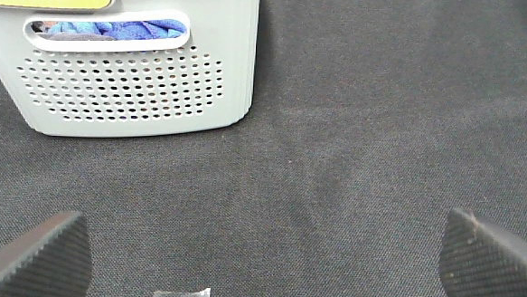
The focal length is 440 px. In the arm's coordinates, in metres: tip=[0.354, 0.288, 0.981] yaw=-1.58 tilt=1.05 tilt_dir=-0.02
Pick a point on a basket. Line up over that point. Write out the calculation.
Basket: at (143, 81)
Where the gripper would land: below the picture
Offset right in the picture ≈ -0.100 m
Offset up in the picture ≈ 0.223 m
Picture right, in the arm's axes = (cos(yaw), sin(yaw)) = (cos(-1.58), sin(-1.58)) = (-0.009, -1.000)
Picture up, in the arm's axes = (-sin(yaw), cos(yaw)) = (1.000, -0.009)
Move = offset right × picture right + offset up × picture up = -0.100 × (-0.009, -1.000) + 0.223 × (1.000, -0.009) = (0.224, 0.098) m
Target = tip + move = (0.354, 0.288) + (0.224, 0.098) = (0.578, 0.386) m
Distance to move = √(0.224² + 0.098²) = 0.244 m
Lined up before moving (within 0.02 m)? 0.244 ≥ 0.02, so no
